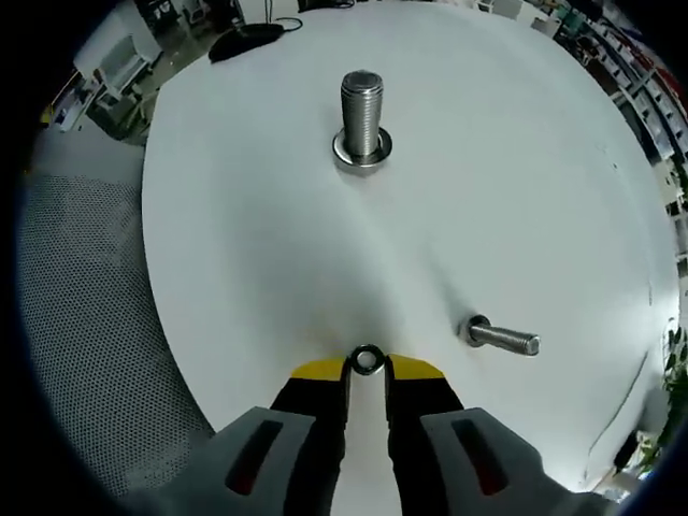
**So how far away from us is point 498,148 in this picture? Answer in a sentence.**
The estimated depth of point 498,148 from the camera is 147 mm.

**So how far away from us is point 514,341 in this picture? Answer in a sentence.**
The estimated depth of point 514,341 from the camera is 76 mm.

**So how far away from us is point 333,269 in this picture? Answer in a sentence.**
The estimated depth of point 333,269 from the camera is 132 mm.

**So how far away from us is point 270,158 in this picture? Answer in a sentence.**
The estimated depth of point 270,158 from the camera is 145 mm.

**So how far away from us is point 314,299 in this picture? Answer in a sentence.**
The estimated depth of point 314,299 from the camera is 129 mm.

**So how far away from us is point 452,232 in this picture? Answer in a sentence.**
The estimated depth of point 452,232 from the camera is 135 mm.

